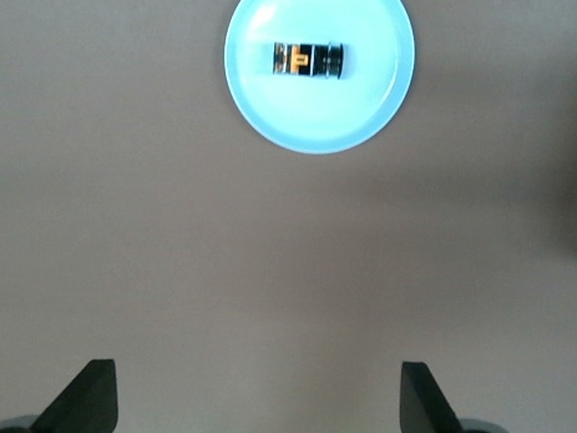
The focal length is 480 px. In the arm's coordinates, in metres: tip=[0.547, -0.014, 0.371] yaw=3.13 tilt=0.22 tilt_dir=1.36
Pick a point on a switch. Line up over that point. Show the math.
Switch: pixel (308, 60)
Going straight down, the gripper lands at: (294, 159)
Error right in the picture ≈ 0.017 m
Error up in the picture ≈ 0.102 m
Picture right, in the arm's axes = (cos(yaw), sin(yaw)) = (cos(3.13), sin(3.13)) = (-1.000, 0.012)
Picture up, in the arm's axes = (-sin(yaw), cos(yaw)) = (-0.012, -1.000)
Move = error right * picture right + error up * picture up = 0.017 * (-1.000, 0.012) + 0.102 * (-0.012, -1.000) = (-0.018, -0.102) m
Goal = tip + move = (0.547, -0.014) + (-0.018, -0.102) = (0.529, -0.116) m
Distance to move = sqrt((-0.018)^2 + (-0.102)^2) = 0.104 m
Lined up before moving (within 0.02 m)? 0.104 >= 0.02, so no
